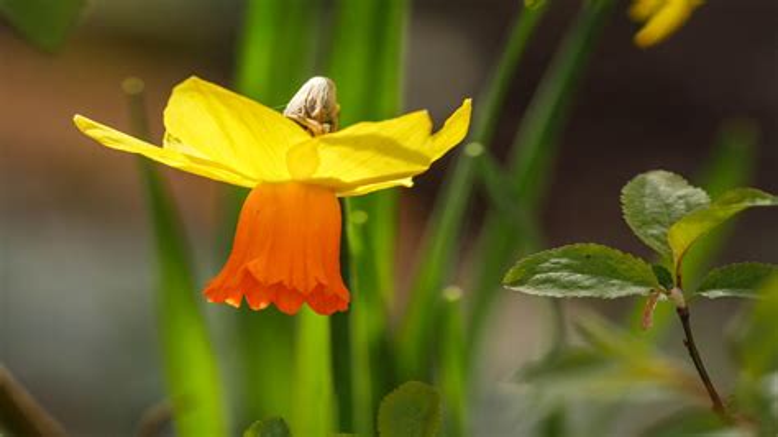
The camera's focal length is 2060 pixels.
How long is the serrated green leaf located at (581, 273)?
Answer:
approx. 2.4 cm
Need to know how long the yellow petal located at (161, 153) is before moving on.
Answer:
approx. 3.5 cm
What width must the gripper clear to close on the orange trumpet corona?
Answer:
approx. 2.5 cm
How far does the dried bud sheath lie from the point of view of this shot?
Answer:
approx. 39.0 cm
How wide does the hand have to open to take the dried bud sheath?
Answer:
approx. 1.0 cm
